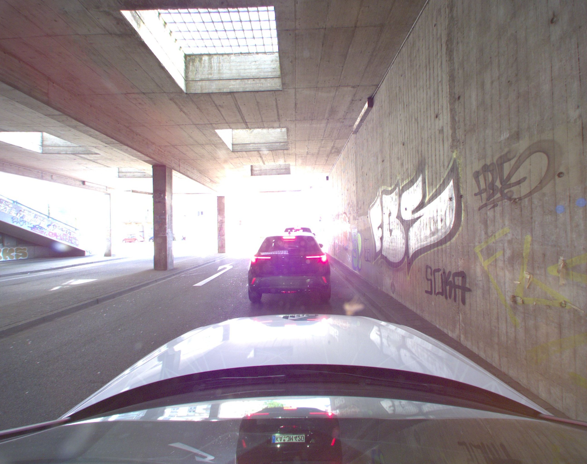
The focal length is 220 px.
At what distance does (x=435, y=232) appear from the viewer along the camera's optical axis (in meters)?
3.24

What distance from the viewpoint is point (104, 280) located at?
736cm

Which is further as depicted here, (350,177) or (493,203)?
(350,177)

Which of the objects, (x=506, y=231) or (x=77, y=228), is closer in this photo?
(x=506, y=231)

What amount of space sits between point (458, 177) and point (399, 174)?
162 centimetres

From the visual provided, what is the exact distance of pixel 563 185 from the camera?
1.69 meters

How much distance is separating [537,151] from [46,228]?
20498mm

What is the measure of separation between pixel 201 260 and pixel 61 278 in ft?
16.3

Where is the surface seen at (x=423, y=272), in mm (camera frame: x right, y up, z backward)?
(2050, -677, -3567)

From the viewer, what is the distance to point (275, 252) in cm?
451

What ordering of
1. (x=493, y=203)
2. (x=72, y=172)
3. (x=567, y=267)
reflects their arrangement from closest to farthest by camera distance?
(x=567, y=267) → (x=493, y=203) → (x=72, y=172)

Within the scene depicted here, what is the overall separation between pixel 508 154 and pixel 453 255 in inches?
51.1

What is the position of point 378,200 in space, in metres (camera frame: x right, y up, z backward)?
(2.01, 0.74, -5.49)

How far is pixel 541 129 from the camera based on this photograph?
72.5 inches

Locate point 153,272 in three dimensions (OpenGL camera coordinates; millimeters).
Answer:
(-5159, -1486, -7842)

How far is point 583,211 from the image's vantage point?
1.57 meters

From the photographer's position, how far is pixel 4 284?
23.8 feet

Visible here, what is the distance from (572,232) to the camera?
1640 mm

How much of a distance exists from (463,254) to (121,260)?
1717 cm

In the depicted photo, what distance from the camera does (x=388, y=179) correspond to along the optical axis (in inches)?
191

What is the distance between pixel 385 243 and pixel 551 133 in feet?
11.6

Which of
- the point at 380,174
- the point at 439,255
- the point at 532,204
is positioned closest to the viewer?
the point at 532,204

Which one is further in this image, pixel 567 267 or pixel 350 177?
pixel 350 177
